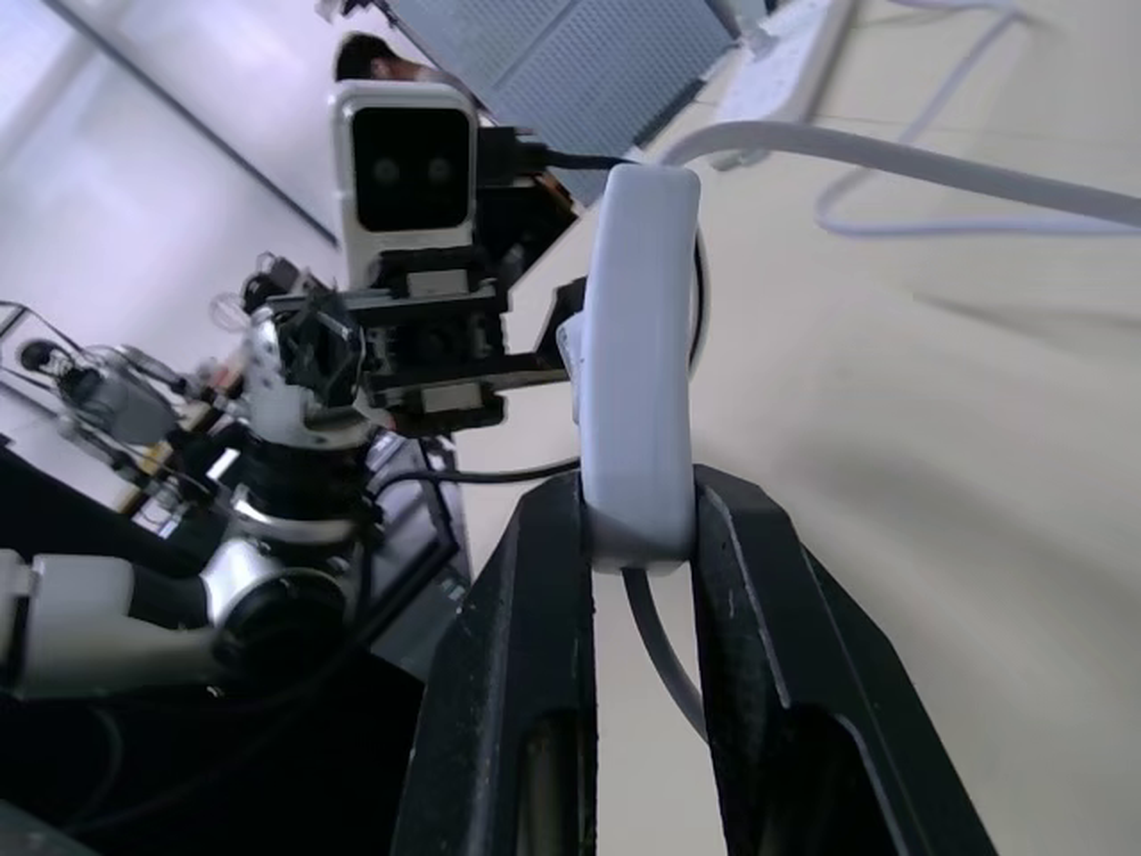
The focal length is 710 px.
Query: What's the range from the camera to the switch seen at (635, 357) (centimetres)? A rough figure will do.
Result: About 9cm.
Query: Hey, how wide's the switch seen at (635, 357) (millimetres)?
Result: That'd be about 14mm.
